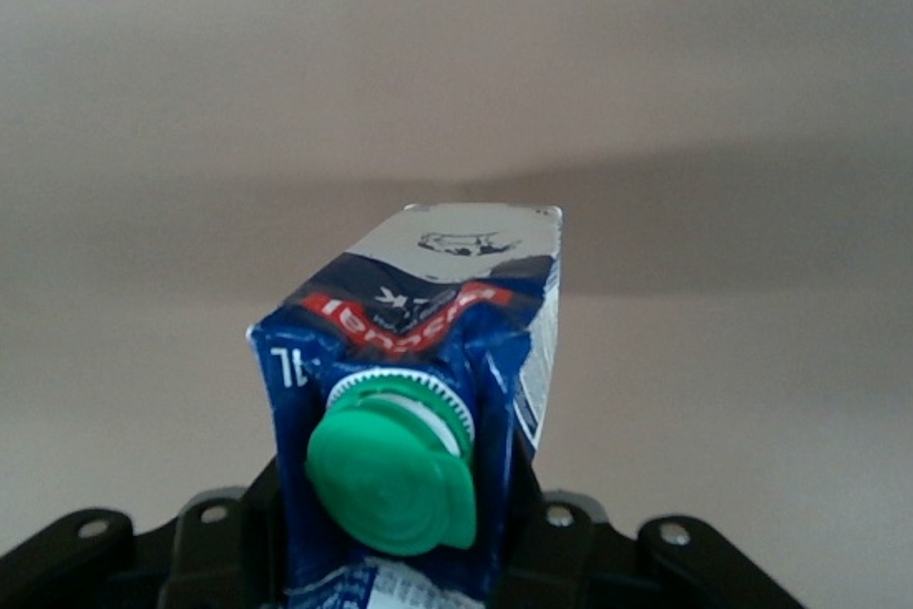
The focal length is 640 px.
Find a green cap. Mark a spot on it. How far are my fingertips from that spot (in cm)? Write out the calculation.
Where the fingertips would meet: at (411, 462), depth ≈ 16.4 cm
Green cap: at (389, 457), depth ≈ 11.6 cm
Ahead = object depth - fingertip depth = 11.6 - 16.4 = -4.8 cm
Right of the fingertips ≈ -0.1 cm
Down from the fingertips ≈ -1.8 cm
Straight-line distance = sqrt(ahead^2 + right^2 + down^2) = sqrt((-4.8)^2 + (-0.1)^2 + (-1.8)^2) = 5.1 cm
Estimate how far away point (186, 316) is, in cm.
42.7
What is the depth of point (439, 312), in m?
0.143
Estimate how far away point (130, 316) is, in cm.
43.1
